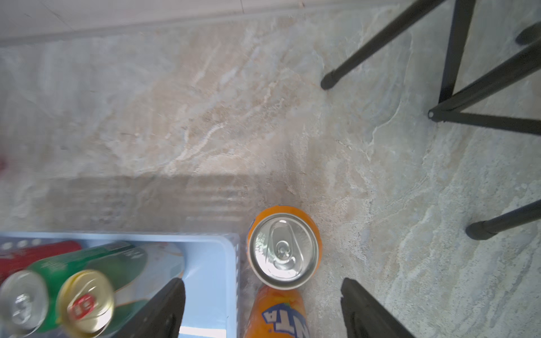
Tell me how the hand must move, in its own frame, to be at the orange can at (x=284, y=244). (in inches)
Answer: In the end effector's own frame, reaching the orange can at (x=284, y=244) takes a move of 0.7 inches right, 0.9 inches down and 2.0 inches forward.
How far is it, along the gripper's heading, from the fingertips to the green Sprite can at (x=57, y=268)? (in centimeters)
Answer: I'd say 6.7 centimeters.
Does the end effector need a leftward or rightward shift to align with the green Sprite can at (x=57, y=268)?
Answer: Hmm, left.
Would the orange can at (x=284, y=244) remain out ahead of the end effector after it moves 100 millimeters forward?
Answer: No
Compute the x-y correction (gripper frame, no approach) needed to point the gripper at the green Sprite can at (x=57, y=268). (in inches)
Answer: The gripper should go 8.1 inches left and 2.7 inches down.
